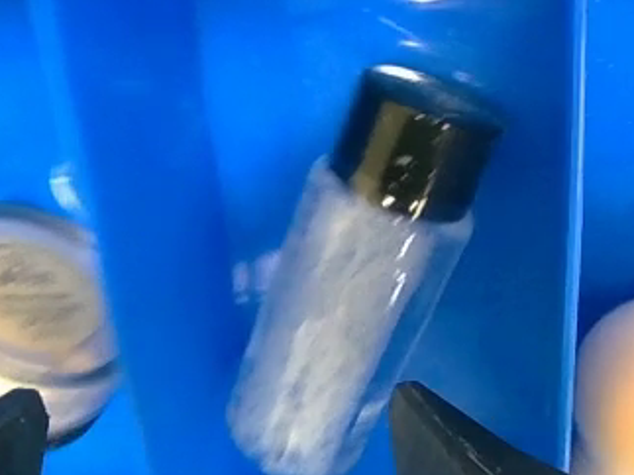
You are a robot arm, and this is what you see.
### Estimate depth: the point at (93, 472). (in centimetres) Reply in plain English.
The point at (93, 472) is at a depth of 25.4cm.

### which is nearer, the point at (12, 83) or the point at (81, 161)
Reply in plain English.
Comparing the point at (12, 83) with the point at (81, 161), the nearer to the camera is the point at (81, 161).

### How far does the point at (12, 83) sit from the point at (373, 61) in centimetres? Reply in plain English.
distance from the point at (373, 61) to the point at (12, 83) is roughly 9.9cm

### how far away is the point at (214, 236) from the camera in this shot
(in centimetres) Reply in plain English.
The point at (214, 236) lies at roughly 20.1cm from the camera.

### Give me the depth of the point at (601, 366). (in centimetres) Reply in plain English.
The point at (601, 366) lies at roughly 14.5cm from the camera.

